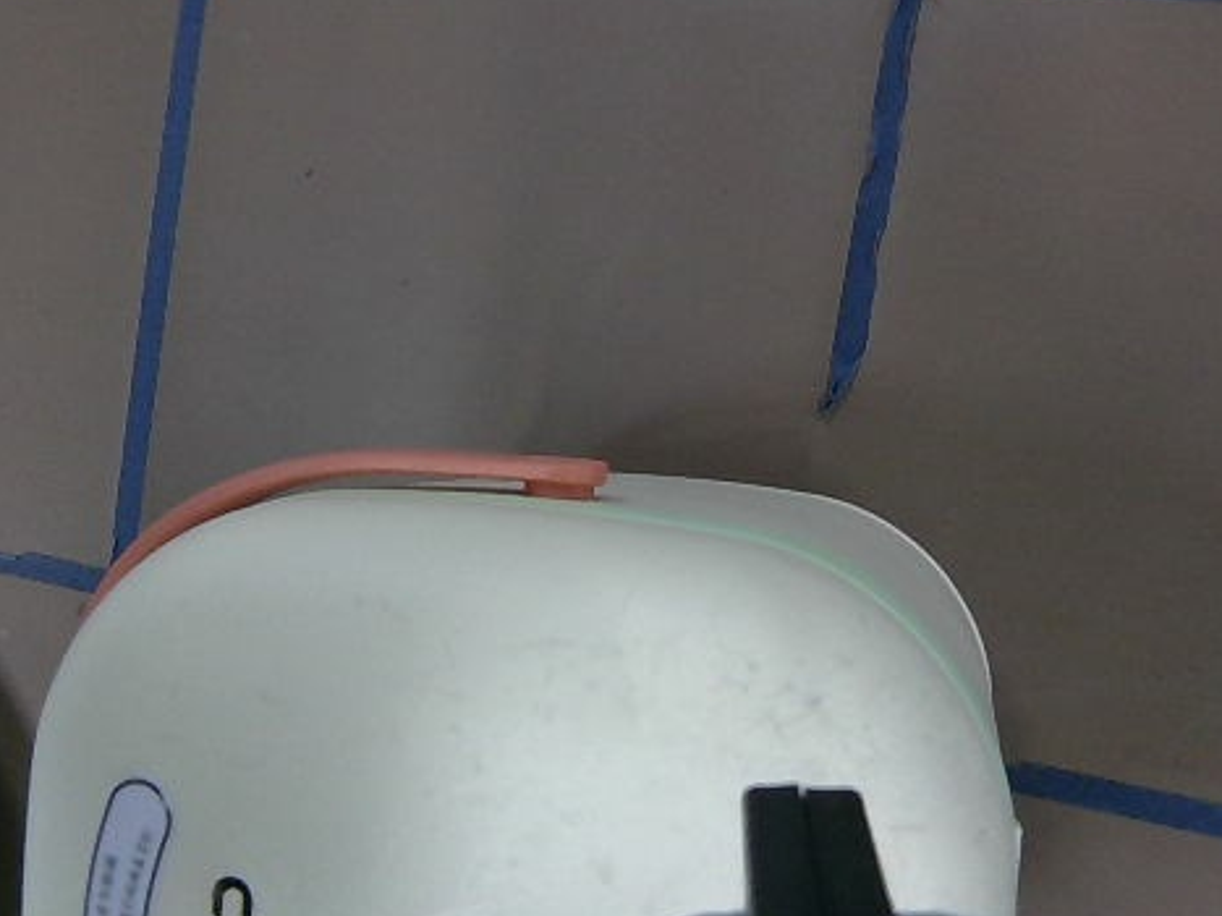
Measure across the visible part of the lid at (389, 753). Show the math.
True span ≈ 18.0 cm
Opposite edges: (35, 753), (1000, 753)
Span in the image = 1000 - 35 = 965 px
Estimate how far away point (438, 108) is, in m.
0.41
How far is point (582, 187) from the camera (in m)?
0.39
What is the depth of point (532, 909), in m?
0.20
